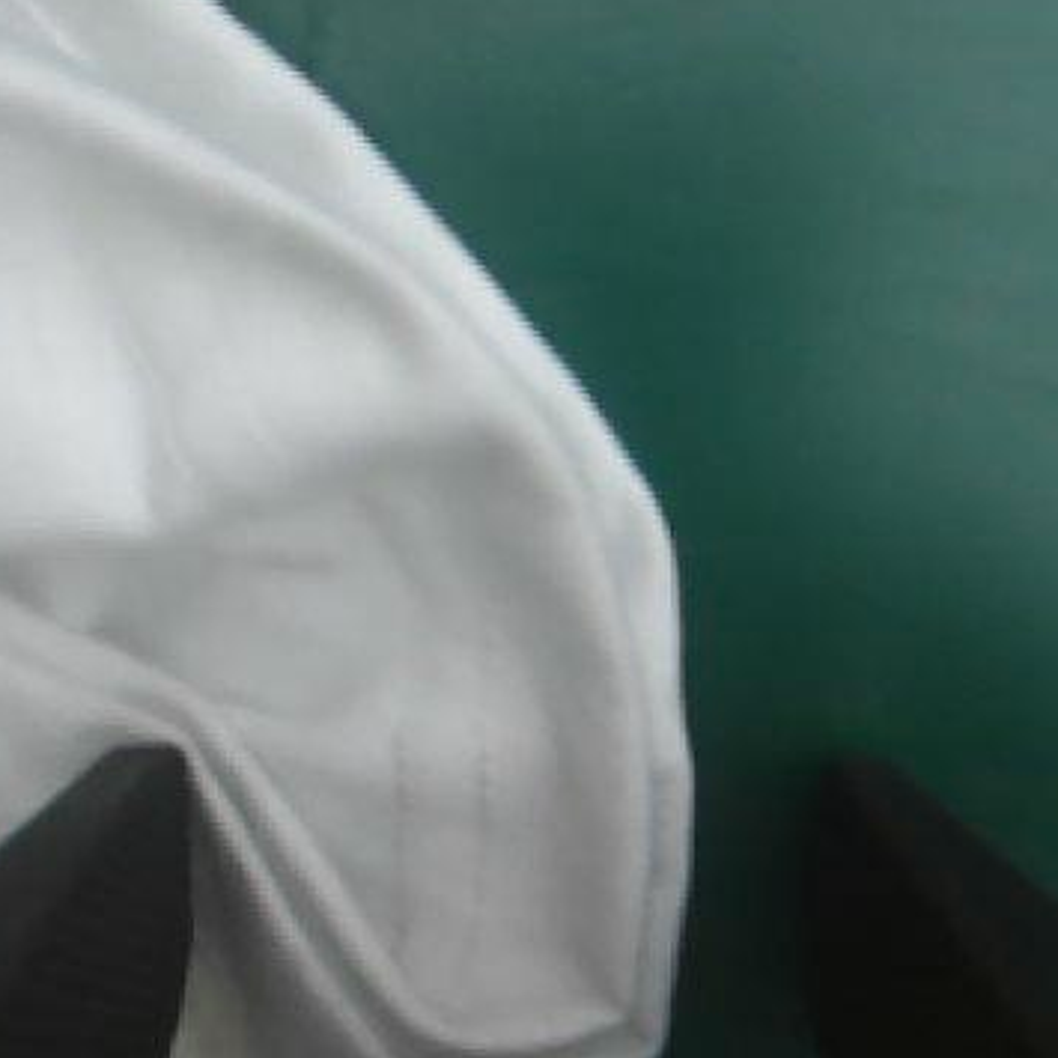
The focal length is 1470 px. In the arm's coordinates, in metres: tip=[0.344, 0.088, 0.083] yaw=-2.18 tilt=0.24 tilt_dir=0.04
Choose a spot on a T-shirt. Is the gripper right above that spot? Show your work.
T-shirt: pixel (487, 955)
Going straight down, the gripper lands at: (498, 854)
Error right in the image ≈ 0.000 m
Error up in the image ≈ -0.006 m
Image right, in the arm's axes = (cos(yaw), sin(yaw)) = (cos(-2.18), sin(-2.18)) = (-0.572, -0.820)
Image up, in the arm's axes = (-sin(yaw), cos(yaw)) = (0.820, -0.572)
Move = error right * image right + error up * image up = 0.000 * (-0.572, -0.820) + (-0.006) * (0.820, -0.572) = (-0.005, 0.003) m
New position = tip + move = (0.344, 0.088) + (-0.005, 0.003) = (0.339, 0.091) m
Distance to move = sqrt((-0.005)^2 + 0.003^2) = 0.006 m
Lined up (within 0.02 m)? 0.006 < 0.02, so yes
